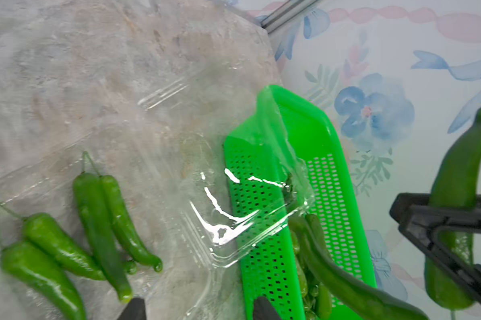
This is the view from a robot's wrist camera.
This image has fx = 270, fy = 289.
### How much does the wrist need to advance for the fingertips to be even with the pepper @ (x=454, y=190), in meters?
0.060

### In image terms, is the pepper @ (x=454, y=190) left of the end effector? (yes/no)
no

